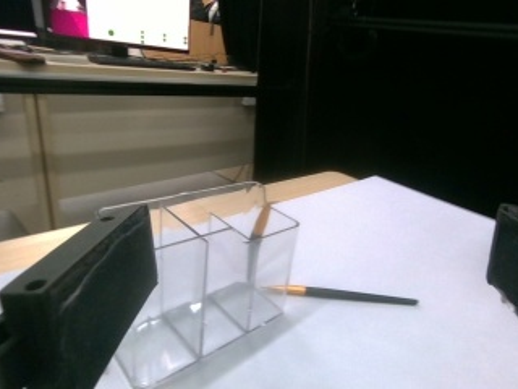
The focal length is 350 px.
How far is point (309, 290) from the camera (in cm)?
32.4
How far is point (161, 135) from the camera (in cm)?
158.5
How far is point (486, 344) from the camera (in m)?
0.295
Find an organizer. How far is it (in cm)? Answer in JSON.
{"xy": [222, 235], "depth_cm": 21.3}
